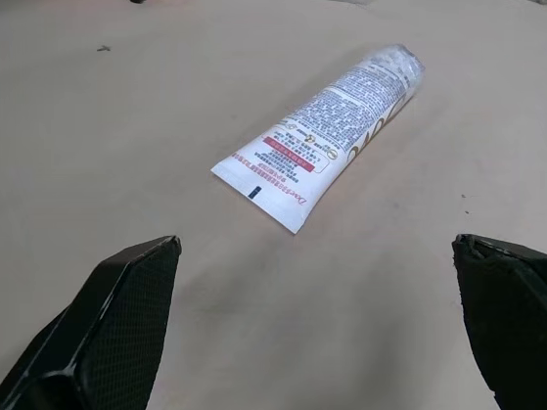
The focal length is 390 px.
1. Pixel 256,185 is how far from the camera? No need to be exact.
I'd estimate 20 centimetres.
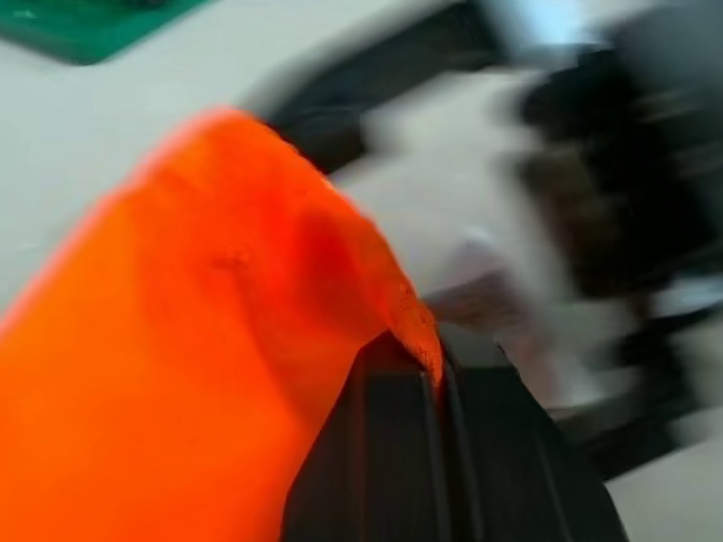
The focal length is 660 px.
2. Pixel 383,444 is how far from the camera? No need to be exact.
I'd estimate 6 centimetres.
